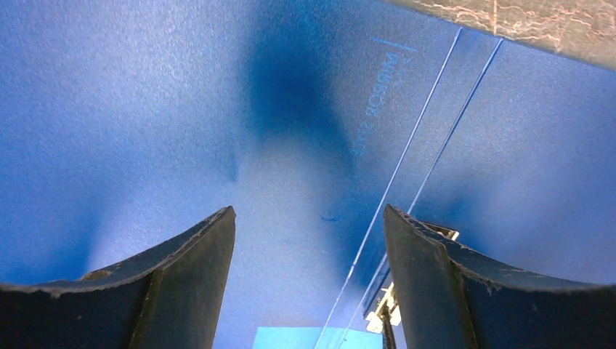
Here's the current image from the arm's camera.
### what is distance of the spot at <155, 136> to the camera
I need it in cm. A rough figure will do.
17 centimetres

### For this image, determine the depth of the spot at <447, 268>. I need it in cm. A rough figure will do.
8 centimetres

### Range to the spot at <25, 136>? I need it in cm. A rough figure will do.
17 centimetres

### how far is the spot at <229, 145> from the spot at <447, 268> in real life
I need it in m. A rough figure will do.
0.12 metres

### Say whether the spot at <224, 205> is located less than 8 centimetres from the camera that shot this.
no

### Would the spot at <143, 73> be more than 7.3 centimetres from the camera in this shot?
yes

